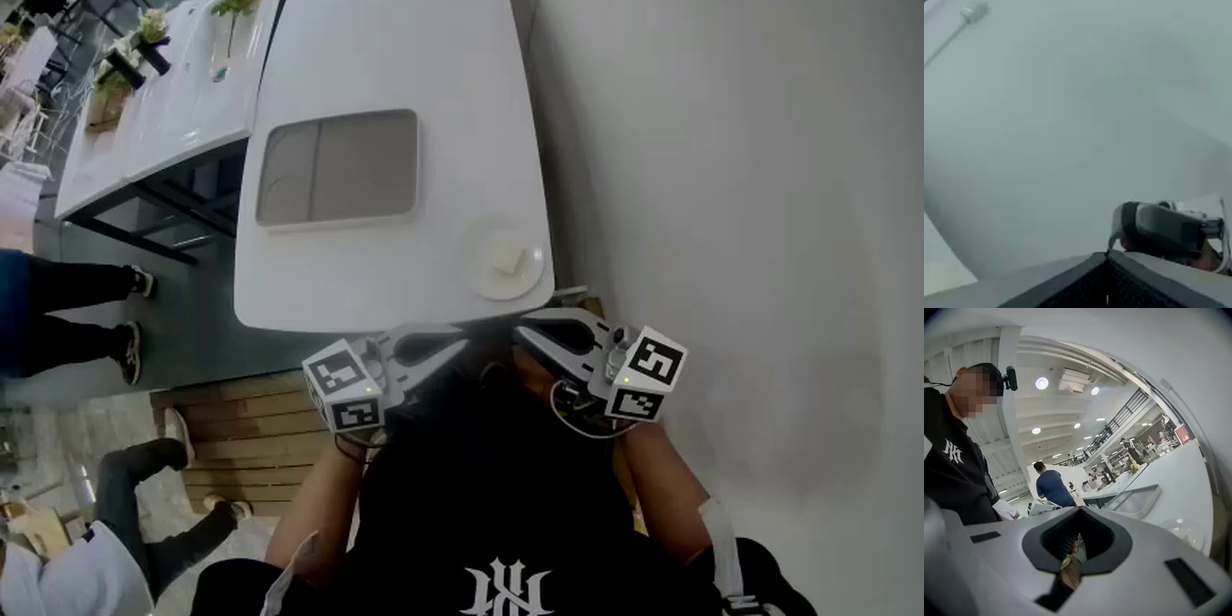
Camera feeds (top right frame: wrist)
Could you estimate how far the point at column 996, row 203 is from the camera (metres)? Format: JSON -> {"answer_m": 0.524}
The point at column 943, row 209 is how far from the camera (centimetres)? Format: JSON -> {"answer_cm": 53.9}
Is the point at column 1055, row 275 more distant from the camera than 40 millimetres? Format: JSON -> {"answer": true}
